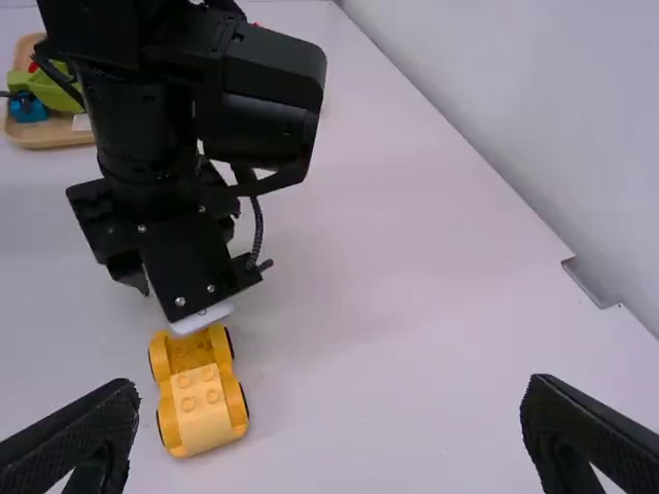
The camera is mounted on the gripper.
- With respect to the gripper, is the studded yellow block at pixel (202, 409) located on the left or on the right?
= left
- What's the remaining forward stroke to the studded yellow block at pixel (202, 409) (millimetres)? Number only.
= 122
